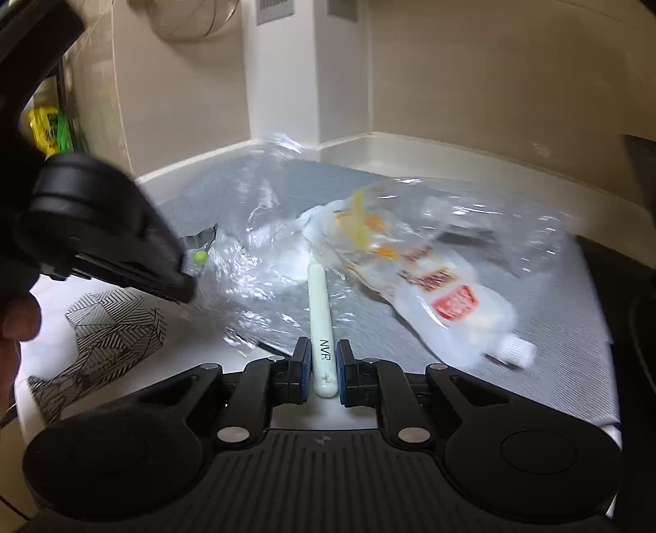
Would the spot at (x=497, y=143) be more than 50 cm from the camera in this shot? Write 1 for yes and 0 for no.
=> 0
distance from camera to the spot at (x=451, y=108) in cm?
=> Approx. 39.4 cm
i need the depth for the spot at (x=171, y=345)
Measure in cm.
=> Approx. 17.6 cm
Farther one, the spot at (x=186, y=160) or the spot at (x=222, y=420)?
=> The spot at (x=186, y=160)
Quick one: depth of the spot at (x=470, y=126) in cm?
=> Approx. 39.1 cm
